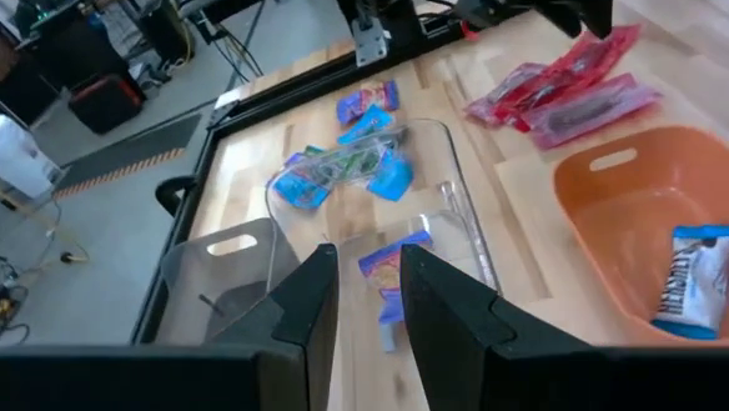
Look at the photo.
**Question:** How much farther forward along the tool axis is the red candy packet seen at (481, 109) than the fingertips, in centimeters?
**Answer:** 38.3

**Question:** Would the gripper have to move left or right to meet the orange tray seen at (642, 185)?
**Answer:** right

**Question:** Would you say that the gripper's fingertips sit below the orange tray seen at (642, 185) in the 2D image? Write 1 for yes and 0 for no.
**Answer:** 1

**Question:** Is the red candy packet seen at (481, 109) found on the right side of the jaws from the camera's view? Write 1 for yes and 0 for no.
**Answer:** 1

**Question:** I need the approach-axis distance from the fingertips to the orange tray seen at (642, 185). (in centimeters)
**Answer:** 20.3

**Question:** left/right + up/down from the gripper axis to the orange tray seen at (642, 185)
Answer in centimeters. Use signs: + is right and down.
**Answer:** 23.4, 4.9

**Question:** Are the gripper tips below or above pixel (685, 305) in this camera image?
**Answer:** above

